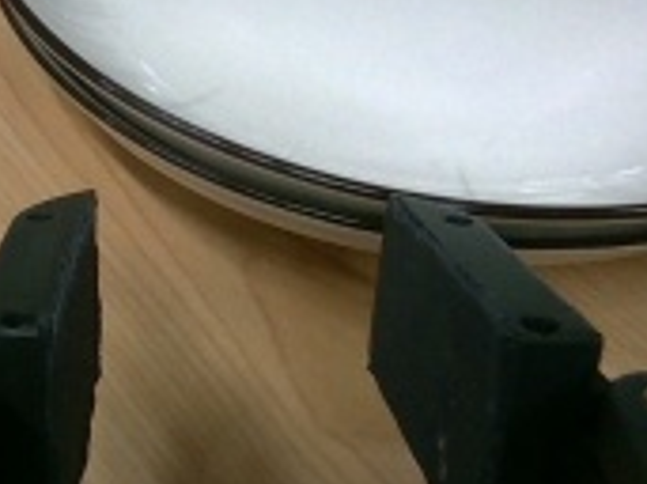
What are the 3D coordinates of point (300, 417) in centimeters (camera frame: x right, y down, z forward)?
(-0.4, 2.8, 13.3)

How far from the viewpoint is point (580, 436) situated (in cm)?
7.7

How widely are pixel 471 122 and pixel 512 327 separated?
0.088 metres

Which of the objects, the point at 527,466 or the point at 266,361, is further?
the point at 266,361

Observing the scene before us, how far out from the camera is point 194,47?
0.157 meters

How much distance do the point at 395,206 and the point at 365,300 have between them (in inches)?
2.20

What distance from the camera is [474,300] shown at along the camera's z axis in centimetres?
7.7

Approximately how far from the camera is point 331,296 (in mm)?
146

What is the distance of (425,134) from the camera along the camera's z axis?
15.5 centimetres

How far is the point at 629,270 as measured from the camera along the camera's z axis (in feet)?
0.510

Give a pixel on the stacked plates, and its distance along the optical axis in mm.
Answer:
(493, 1), 177 mm

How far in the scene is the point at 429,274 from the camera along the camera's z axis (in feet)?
0.282

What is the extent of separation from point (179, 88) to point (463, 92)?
5.3 centimetres

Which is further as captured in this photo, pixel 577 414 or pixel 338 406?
pixel 338 406

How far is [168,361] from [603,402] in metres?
0.078

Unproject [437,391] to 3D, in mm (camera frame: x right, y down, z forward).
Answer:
(11, 15, 85)

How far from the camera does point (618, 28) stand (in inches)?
6.77
